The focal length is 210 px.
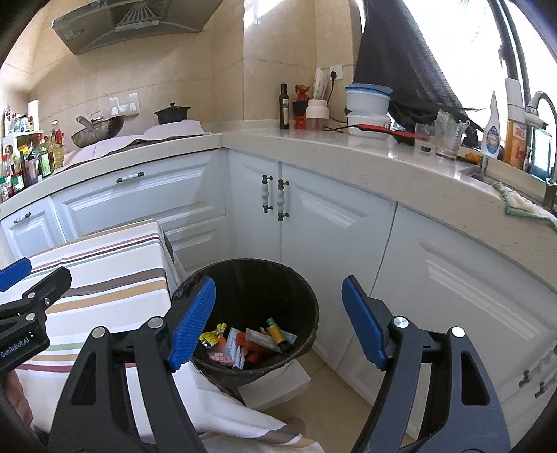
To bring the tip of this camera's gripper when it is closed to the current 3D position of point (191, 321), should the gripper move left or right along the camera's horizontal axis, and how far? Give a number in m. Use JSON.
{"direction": "left", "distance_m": 0.040}

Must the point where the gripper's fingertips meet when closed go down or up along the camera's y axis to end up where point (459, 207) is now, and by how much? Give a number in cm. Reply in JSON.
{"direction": "up", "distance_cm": 5.8}

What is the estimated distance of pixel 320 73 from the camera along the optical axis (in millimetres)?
894

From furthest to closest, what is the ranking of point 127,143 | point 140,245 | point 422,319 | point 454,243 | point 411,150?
point 127,143
point 411,150
point 140,245
point 422,319
point 454,243

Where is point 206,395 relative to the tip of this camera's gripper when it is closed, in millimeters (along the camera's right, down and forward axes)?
(-78, 143, 34)

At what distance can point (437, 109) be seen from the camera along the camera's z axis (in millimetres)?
558

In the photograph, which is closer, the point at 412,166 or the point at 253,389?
the point at 412,166

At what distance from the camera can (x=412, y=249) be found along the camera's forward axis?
30.9 cm

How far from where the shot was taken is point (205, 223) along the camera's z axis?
947mm

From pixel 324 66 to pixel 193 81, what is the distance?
815 millimetres

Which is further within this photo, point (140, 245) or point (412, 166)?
point (140, 245)

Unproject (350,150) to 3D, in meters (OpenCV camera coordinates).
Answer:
(0.117, -0.124, 0.330)

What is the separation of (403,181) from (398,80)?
0.777m

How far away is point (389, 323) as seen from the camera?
7.4cm

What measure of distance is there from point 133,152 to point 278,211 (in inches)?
23.23

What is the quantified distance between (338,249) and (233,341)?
1.053 ft

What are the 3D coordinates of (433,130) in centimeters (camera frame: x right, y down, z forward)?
(42.7, -26.2, 44.2)

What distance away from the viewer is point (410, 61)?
0.600 metres

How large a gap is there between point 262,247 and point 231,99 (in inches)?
30.46

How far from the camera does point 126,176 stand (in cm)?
65.5

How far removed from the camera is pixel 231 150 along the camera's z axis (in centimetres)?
82.9

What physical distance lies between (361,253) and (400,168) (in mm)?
203

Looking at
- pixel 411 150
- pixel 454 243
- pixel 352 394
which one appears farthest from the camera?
pixel 352 394

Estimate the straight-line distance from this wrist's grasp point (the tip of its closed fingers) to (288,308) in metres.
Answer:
0.363

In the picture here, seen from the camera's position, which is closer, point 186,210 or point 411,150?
point 411,150

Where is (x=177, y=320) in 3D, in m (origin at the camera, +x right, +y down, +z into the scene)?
(-0.042, 0.039, 0.075)

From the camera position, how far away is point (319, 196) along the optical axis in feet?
1.562
